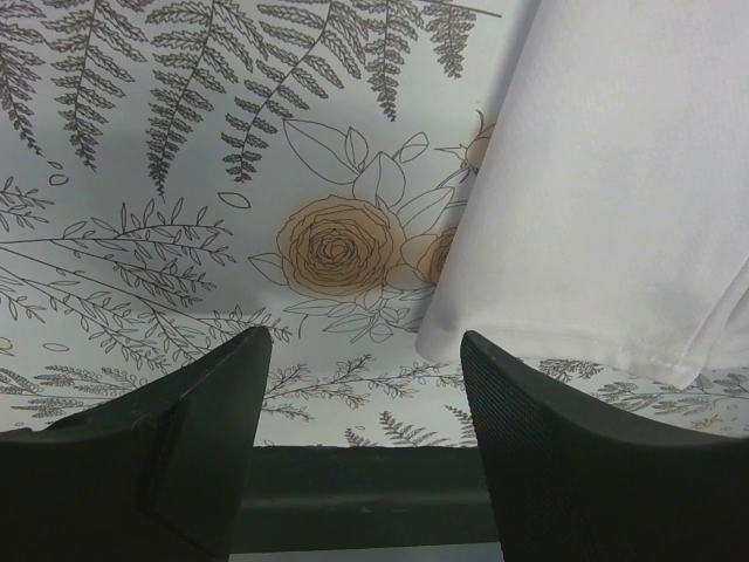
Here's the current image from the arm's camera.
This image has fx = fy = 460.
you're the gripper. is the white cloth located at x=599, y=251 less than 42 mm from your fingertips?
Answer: No.
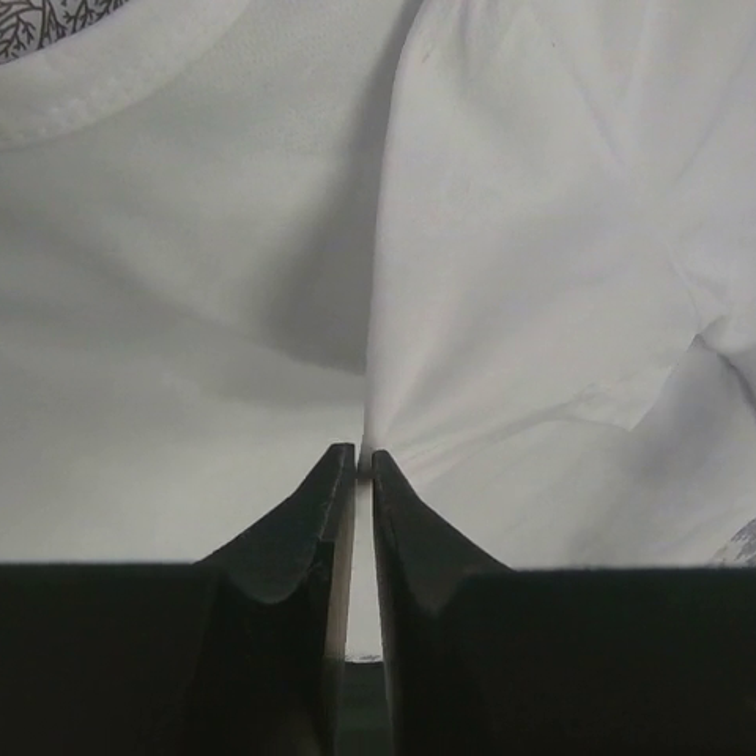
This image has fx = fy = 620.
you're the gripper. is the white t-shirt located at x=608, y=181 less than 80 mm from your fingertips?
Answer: No.
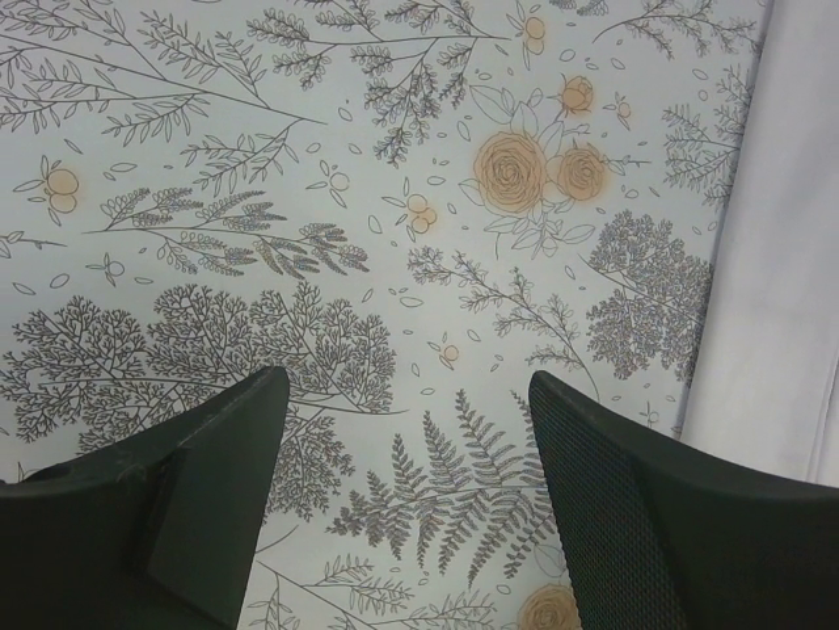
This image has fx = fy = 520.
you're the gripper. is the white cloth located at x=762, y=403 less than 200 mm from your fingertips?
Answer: No.
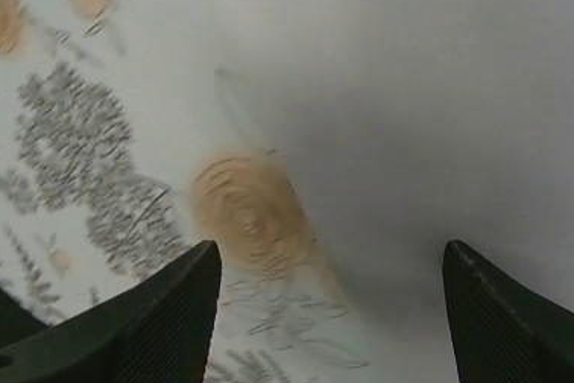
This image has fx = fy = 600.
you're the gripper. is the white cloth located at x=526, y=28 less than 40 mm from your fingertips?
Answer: No.
